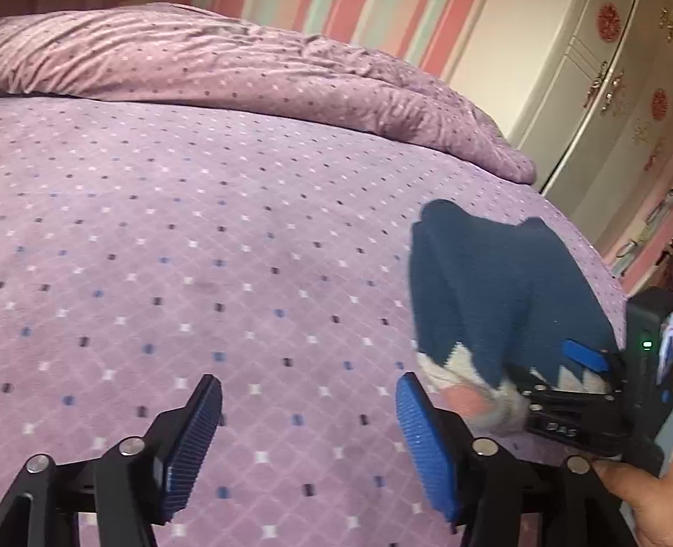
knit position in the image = column 489, row 300
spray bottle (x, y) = Can't see any spray bottle
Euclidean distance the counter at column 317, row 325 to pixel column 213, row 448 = Counter not found
